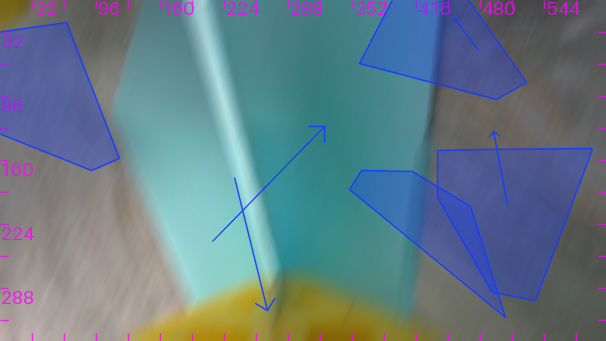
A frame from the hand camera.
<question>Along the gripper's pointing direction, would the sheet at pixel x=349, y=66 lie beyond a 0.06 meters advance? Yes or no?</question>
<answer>no</answer>
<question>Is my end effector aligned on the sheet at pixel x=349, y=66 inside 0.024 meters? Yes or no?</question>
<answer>no</answer>
